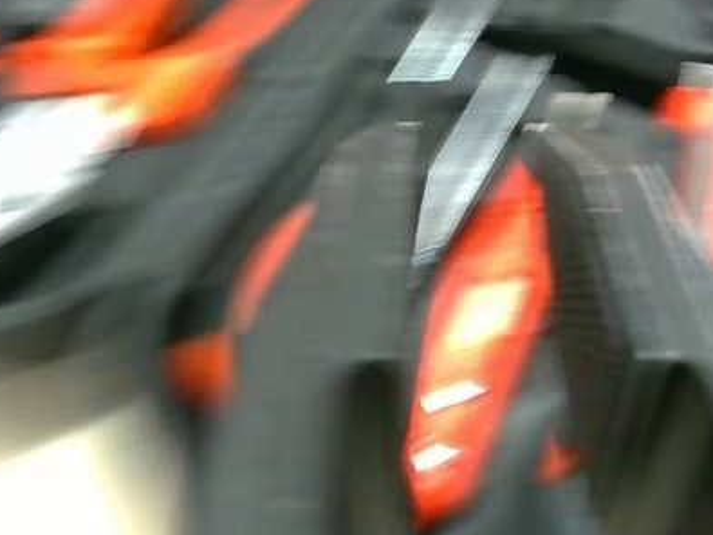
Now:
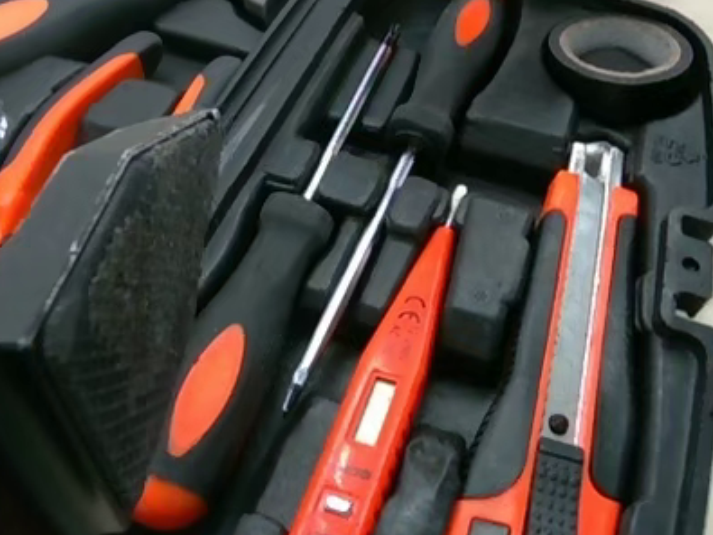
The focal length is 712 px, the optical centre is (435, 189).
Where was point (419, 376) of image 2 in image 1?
hidden
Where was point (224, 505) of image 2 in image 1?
hidden
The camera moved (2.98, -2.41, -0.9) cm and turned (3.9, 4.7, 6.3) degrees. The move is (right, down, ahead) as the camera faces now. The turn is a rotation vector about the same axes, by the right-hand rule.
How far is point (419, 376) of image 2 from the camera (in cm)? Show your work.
Match in image 1: hidden, so can't triangulate
Depth: about 18.2 cm
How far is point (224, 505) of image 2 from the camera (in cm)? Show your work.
Match in image 1: hidden, so can't triangulate
Depth: about 16.4 cm
